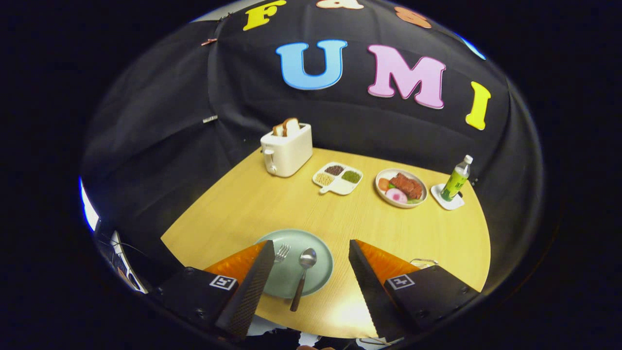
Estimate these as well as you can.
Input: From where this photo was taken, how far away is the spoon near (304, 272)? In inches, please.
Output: 11.8 in.
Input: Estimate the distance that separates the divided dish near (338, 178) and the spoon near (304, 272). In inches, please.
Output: 15.4 in.
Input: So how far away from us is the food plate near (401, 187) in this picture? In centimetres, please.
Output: 50.8 cm.
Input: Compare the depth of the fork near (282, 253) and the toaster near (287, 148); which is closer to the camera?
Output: The fork.
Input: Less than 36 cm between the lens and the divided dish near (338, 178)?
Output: No.
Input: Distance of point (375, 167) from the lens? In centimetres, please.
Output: 68.0 cm.
